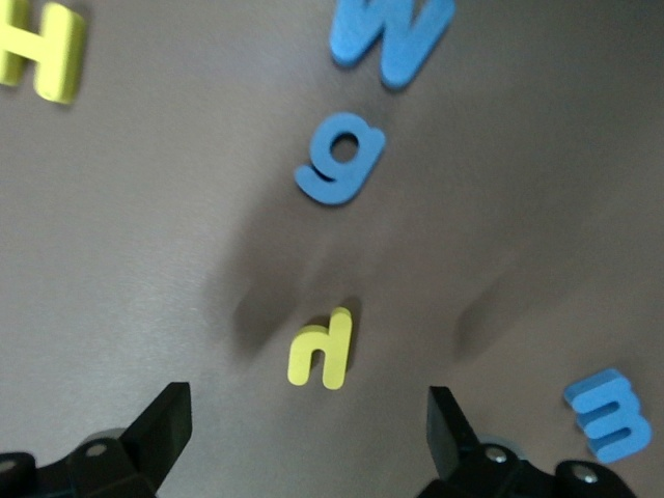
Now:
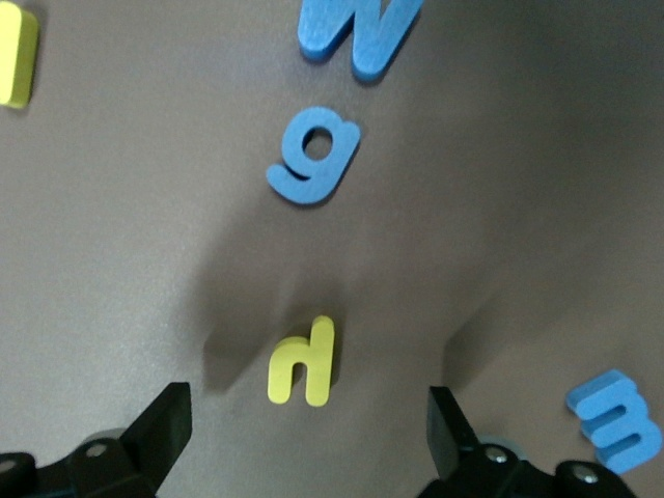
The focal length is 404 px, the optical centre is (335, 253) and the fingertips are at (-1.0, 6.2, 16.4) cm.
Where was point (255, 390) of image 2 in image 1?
[276, 371]
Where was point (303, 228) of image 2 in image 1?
[326, 225]
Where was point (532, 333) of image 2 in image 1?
[535, 329]
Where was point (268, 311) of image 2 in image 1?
[289, 300]
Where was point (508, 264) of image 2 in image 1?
[516, 262]
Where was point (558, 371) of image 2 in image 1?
[558, 367]
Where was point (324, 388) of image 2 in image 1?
[340, 373]
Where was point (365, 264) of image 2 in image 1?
[383, 260]
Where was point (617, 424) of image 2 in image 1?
[610, 418]
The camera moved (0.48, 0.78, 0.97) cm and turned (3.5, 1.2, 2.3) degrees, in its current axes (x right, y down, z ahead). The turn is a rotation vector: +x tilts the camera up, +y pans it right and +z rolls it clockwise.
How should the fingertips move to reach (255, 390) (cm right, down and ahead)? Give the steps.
In image 1: (276, 371)
Lens distortion: small
Corrected for the turn = (276, 371) rotated by (-3.5, -1.2, -2.3) degrees = (271, 401)
Parallax in x = 271 - 255 = 16 px
Pixels from centre = 271 - 335 = -64 px
Depth = (focal length · move right - pixels from centre · move ahead) / parallax = (404 · 0.48 - (-64) · 0.97) / 16 = (193.92 - (-62.08)) / 16 = 256 / 16 = 16.0 cm
Right of the camera = (x - centre x) · depth / focal length = (255 - 335) · 16.0 / 404 = -3.2 cm
Down from the camera = (y - centre y) · depth / focal length = (390 - 253) · 16.0 / 404 = 5.4 cm
Offset = (right, down, depth) - fingertips = (-3.2, 5.4, 16.0) - (-1.0, 6.2, 16.4) = (-2.2, -0.8, -0.4) cm
If I closed now, would that point be between the fingertips? maybe
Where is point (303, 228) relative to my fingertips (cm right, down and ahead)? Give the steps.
In image 1: (326, 225)
Lens distortion: small
Corrected for the turn = (326, 225) rotated by (-3.5, -1.2, -2.3) degrees = (317, 250)
Parallax in y = 250 - 228 = 22 px
Pixels from centre = 250 - 253 = -3 px
Depth = (focal length · move down - pixels from centre · move ahead) / parallax = (404 · 0.78 - (-3) · 0.97) / 22 = (315.12 - (-2.91)) / 22 = 318.03 / 22 = 14.5 cm
Right of the camera = (x - centre x) · depth / focal length = (303 - 335) · 14.5 / 404 = -1.1 cm
Down from the camera = (y - centre y) · depth / focal length = (228 - 253) · 14.5 / 404 = -0.9 cm
Offset = (right, down, depth) - fingertips = (-1.1, -0.9, 14.5) - (-1.0, 6.2, 16.4) = (-0.1, -7.1, -1.9) cm
If I closed now, would that point be between the fingertips? no
